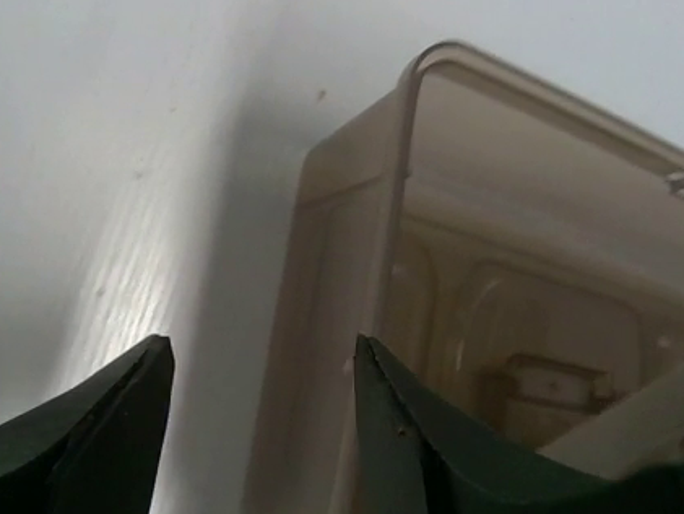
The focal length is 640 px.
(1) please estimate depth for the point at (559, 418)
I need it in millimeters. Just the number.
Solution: 395
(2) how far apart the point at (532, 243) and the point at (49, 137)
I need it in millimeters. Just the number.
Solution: 277
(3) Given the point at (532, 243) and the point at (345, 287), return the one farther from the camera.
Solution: point at (532, 243)
